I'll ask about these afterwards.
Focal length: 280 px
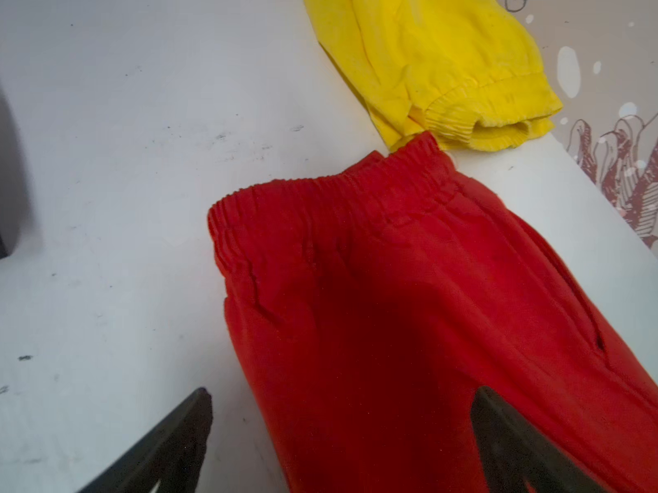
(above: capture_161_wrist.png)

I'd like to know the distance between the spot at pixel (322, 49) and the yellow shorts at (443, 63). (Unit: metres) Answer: 0.121 m or so.
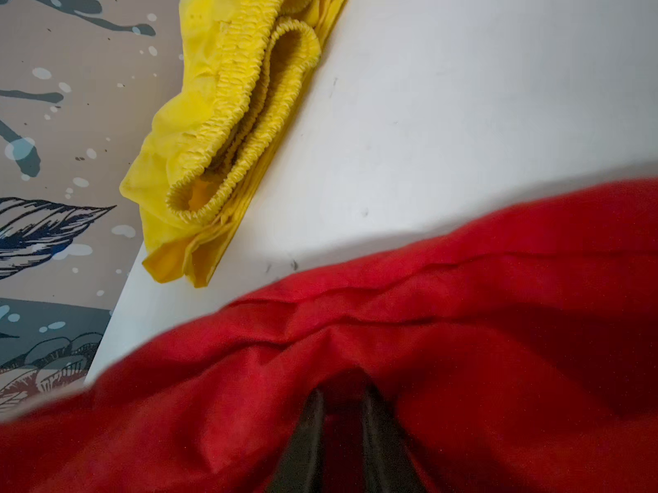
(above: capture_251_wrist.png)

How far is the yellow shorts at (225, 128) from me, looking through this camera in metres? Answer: Close to 0.178 m.
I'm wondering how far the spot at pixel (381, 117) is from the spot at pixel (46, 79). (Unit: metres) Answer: The distance is about 0.438 m.
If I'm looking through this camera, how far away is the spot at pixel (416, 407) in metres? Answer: I'd say 0.076 m.
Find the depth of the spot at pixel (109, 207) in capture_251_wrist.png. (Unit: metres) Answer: I'd estimate 0.413 m.
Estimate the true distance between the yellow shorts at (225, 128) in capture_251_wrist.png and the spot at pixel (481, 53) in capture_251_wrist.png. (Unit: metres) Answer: My estimate is 0.145 m.
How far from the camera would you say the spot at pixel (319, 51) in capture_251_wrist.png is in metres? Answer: The depth is 0.186 m.
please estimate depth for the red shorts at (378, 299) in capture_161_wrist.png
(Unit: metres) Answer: 0.145 m.
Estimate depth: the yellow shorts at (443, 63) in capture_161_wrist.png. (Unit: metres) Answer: 0.263 m or so.
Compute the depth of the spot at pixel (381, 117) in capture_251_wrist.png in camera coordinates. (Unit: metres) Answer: Its depth is about 0.141 m.
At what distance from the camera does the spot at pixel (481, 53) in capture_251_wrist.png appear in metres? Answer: I'd estimate 0.110 m.
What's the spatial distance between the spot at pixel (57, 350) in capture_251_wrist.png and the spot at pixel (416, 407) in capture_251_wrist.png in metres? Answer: Approximately 0.531 m.
